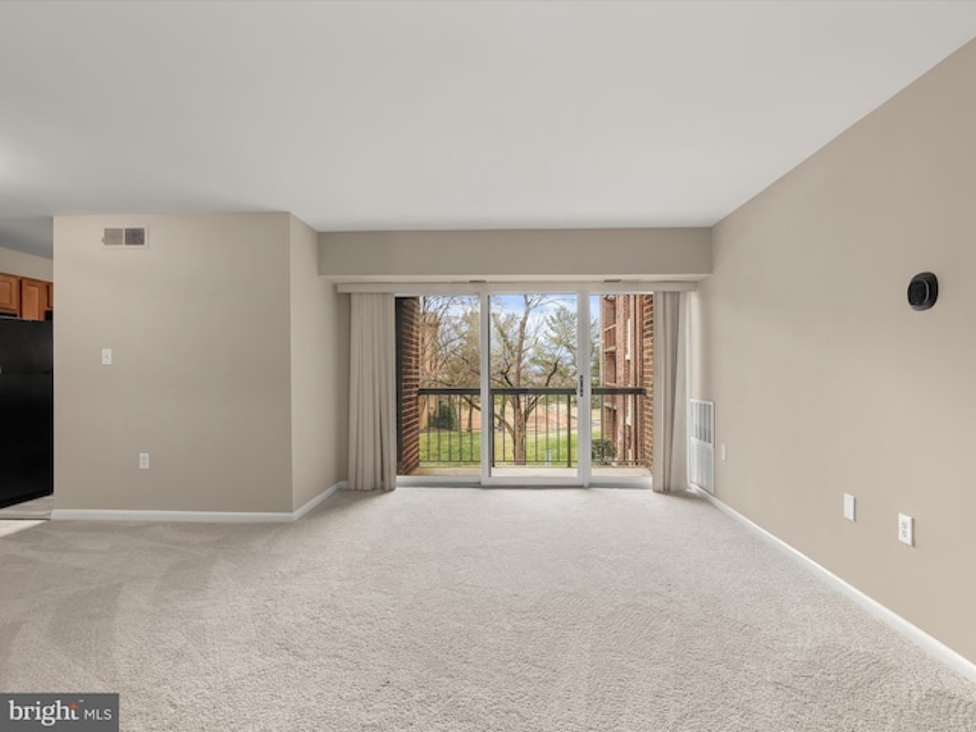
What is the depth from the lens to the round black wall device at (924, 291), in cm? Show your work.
Edges: (922, 272), (922, 311)
Actual span across the line of sight ≈ 15.7 cm
Apparent span = 311 - 272 = 39 px
Focal length ≈ 530 px
Distance from the camera = focal length · actual span / apparent span = 530 · 15.7 / 39 = 213.4 cm
